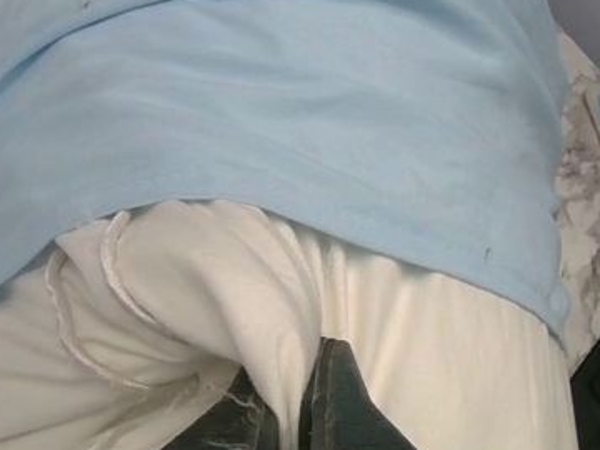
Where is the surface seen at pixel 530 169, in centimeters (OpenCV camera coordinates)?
(7.3, -1.7, 22.5)

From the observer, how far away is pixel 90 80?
0.629 feet

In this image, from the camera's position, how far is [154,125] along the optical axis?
17.4cm

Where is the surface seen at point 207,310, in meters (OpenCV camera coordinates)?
(-0.018, 0.017, 0.141)

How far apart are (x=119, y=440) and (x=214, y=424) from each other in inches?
2.57

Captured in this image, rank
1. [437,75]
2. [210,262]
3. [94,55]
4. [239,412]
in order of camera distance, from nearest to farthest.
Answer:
[239,412]
[210,262]
[94,55]
[437,75]

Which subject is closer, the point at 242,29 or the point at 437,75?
the point at 242,29

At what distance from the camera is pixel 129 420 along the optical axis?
0.15m

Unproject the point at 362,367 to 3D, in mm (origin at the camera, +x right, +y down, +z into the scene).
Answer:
(13, 30, 151)

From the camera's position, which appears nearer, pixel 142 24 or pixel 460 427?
pixel 460 427

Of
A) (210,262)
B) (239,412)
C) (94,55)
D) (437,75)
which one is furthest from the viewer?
(437,75)

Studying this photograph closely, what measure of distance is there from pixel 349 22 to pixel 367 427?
147mm

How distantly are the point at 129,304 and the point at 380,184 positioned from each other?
7.1 cm

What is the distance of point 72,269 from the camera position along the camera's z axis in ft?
0.53

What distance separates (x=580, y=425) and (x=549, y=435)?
0.42m

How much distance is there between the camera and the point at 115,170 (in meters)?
0.17

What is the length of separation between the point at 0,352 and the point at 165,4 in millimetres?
103

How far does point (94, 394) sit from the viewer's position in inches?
6.10

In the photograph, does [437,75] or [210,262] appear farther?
[437,75]

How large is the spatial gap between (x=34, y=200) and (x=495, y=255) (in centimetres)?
11.7

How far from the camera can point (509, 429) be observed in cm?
16.6

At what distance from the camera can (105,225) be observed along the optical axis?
0.16 m

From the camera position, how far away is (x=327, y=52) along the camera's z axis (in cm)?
20.3
